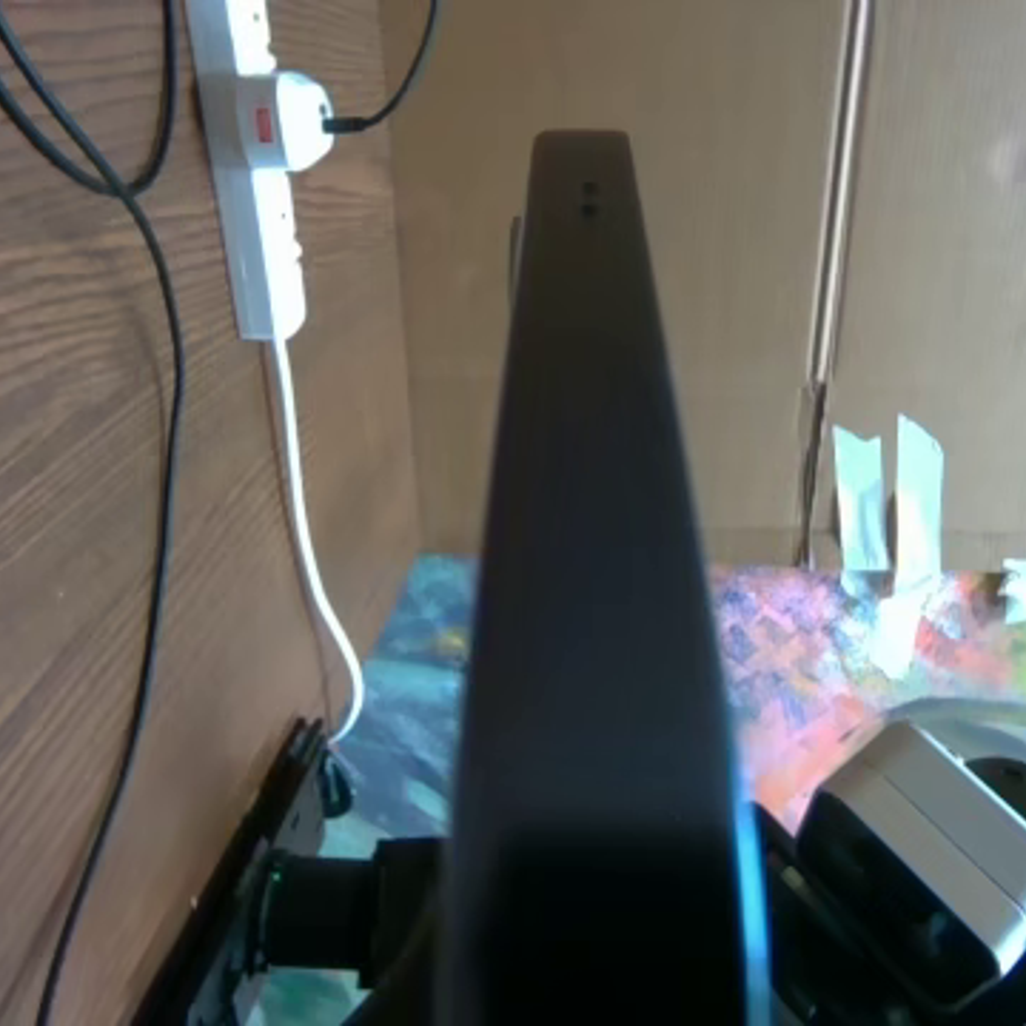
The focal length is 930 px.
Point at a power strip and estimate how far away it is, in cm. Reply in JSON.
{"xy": [263, 104], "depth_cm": 49.4}
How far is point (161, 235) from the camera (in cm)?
47.0
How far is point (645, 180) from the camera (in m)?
0.890
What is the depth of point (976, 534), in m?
1.026
